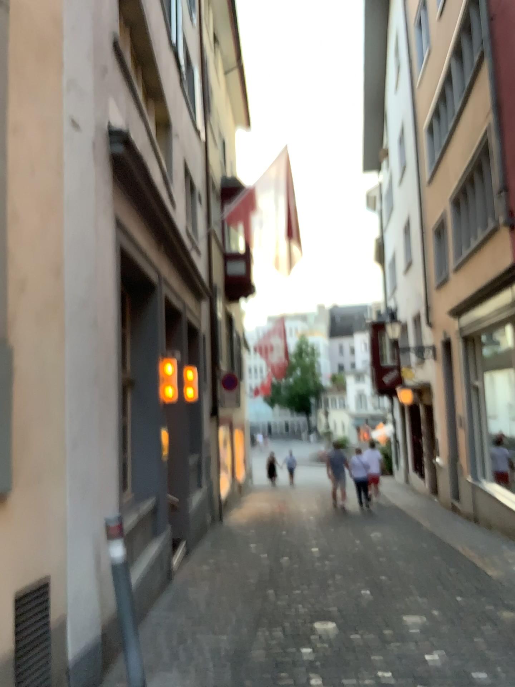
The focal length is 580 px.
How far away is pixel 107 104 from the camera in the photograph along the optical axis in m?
4.38

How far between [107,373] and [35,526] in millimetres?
1444

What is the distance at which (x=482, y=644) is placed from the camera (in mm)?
3818

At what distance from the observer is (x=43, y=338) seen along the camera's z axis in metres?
3.11

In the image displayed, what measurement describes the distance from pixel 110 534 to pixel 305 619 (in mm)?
1764

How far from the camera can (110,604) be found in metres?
3.59

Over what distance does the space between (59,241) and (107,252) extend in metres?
1.00

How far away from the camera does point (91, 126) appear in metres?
3.92

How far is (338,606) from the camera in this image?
4.56 meters

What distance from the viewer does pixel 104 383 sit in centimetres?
417

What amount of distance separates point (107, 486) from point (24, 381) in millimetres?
1452

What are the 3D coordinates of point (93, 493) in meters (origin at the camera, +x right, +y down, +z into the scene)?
(-1.05, 1.02, 3.75)

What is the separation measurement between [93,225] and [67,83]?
0.90 m

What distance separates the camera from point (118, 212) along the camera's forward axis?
4781 millimetres

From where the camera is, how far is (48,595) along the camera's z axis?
3.07m

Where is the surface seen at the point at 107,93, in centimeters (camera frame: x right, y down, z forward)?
(-113, -183, 438)

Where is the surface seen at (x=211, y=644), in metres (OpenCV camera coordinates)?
(-0.32, 2.19, 4.11)
